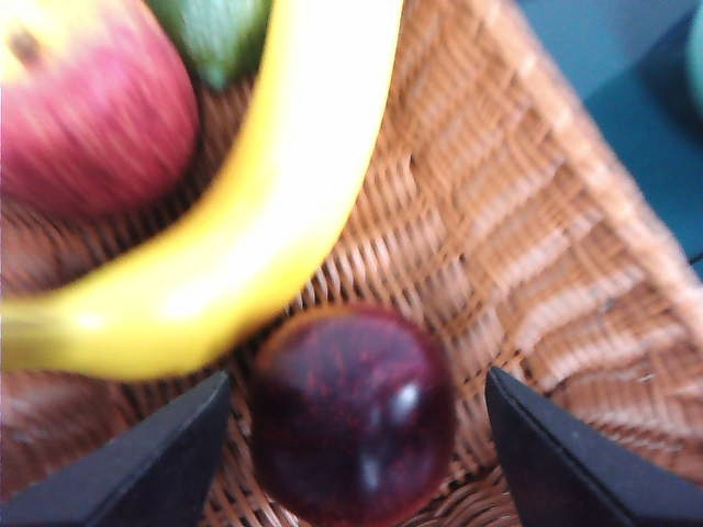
- Where along the depth axis is the spot at x=570, y=216, counting from the camera? Use centimeters. Round it. Number only.
= 15
- Where along the depth axis is the spot at x=132, y=160, counting from the camera? Use centimeters. Round it. Number only.
= 14
- Where along the depth axis is the spot at x=503, y=350, counting from the camera? Use centimeters. Round it. Number only.
= 19
- Where along the depth axis is the spot at x=571, y=214, counting from the camera? Use centimeters. Round it. Number only.
= 15
- Where along the depth axis is the spot at x=84, y=414, counting from the camera? Use centimeters. Round it. Number only.
= 15
- Where along the depth axis is the spot at x=671, y=216, counting from the camera? Use centimeters. Round it. Number only.
= 21
